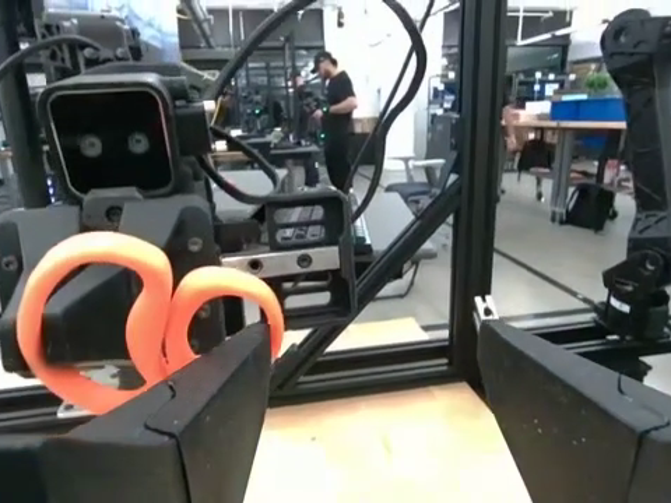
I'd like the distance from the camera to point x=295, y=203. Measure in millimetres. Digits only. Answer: 191
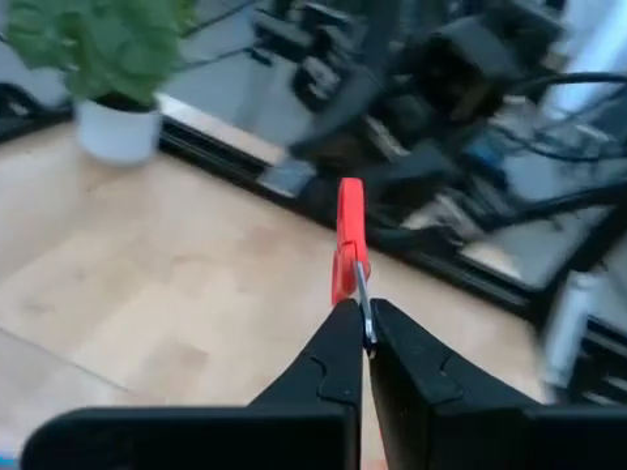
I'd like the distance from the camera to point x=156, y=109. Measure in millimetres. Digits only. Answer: 536
